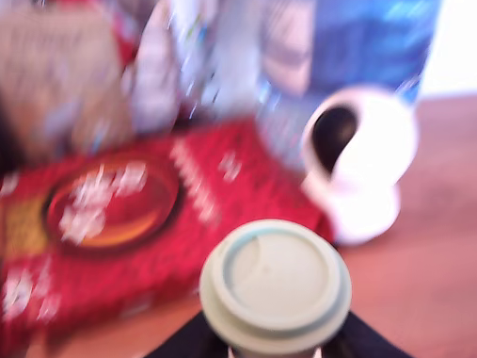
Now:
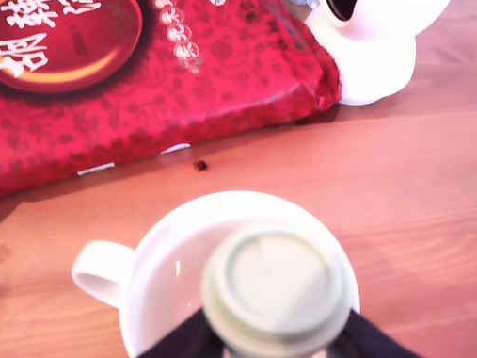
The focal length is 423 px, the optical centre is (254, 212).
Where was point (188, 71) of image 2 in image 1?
[209, 228]
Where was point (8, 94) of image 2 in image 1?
[72, 256]
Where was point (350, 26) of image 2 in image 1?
[336, 185]
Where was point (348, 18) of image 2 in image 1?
[333, 178]
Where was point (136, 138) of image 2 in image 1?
[168, 282]
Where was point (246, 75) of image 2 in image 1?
hidden
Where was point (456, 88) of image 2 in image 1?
[440, 224]
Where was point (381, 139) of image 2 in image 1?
[377, 271]
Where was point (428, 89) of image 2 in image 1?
[415, 227]
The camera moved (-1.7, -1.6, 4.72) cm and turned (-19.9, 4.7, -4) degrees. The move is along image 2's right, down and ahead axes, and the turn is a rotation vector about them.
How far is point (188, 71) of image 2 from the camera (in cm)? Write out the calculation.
Same point in image 1: (209, 228)
Lens distortion: small
Without the rotation = (209, 228) rotated by (19.9, -4.7, 4) degrees = (174, 71)
Parallax in x = 174 − 188 = -14 px
Pixels from centre = 174 − 254 = -80 px
Depth = (focal length × move right − pixels from centre × move ahead) ÷ parallax = (423 × (-1.7) − (-80) × 4.72) ÷ (-14) = (-719.1 − (-377.6)) ÷ (-14) = -341.5 ÷ (-14) = 24.4 cm
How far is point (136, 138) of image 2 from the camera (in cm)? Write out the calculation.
Same point in image 1: (168, 282)
Lens distortion: small
Without the rotation = (168, 282) rotated by (19.9, -4.7, 4) degrees = (131, 126)
Parallax in y = 126 − 138 = -12 px
Pixels from centre = 126 − 212 = -86 px
Depth = (focal length × move down − pixels from centre × move ahead) ÷ parallax = (423 × (-1.6) − (-86) × 4.72) ÷ (-12) = (-676.8 − (-405.92)) ÷ (-12) = -270.88 ÷ (-12) = 22.6 cm
